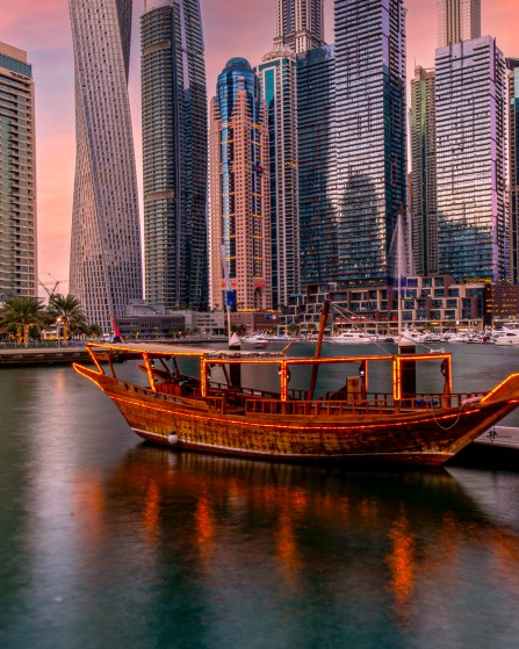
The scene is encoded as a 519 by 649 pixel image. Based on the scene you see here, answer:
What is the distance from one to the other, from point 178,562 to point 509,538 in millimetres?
11065

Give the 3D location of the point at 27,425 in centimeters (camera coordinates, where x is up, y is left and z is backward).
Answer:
(-722, 1695, -5341)

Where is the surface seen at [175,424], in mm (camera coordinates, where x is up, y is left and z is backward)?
(-5231, 4441, -38792)

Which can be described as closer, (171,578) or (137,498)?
(171,578)

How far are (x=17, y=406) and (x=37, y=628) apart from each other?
4667cm

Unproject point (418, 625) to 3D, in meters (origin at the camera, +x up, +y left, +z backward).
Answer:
(-7.45, -4.01, -18.62)

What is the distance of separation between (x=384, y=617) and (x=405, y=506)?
9632 mm

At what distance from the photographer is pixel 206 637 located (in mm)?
18578

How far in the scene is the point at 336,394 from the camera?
3577cm

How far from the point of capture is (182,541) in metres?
25.8

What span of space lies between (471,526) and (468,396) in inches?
404

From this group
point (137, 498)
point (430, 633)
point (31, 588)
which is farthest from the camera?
point (137, 498)

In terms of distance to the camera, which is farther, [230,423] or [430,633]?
[230,423]

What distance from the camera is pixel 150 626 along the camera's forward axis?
1930 centimetres

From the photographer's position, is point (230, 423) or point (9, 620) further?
point (230, 423)

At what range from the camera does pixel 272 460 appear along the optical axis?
35.6 meters

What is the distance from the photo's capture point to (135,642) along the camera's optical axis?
1850 cm

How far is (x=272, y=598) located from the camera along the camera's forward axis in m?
20.6

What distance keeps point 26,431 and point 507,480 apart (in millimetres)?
33177

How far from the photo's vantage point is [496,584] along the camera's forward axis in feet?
68.5

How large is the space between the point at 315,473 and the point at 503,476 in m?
8.43

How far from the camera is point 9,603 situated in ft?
70.1

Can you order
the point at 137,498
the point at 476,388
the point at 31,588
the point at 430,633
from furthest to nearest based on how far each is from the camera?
the point at 476,388, the point at 137,498, the point at 31,588, the point at 430,633
